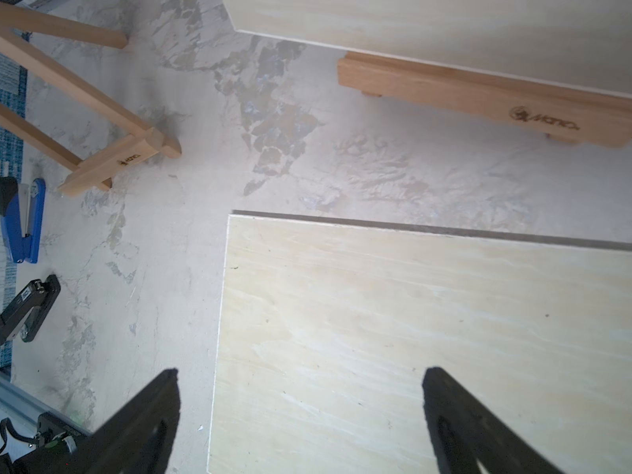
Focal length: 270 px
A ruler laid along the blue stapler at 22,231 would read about 13 cm.
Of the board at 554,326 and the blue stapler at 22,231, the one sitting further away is the blue stapler.
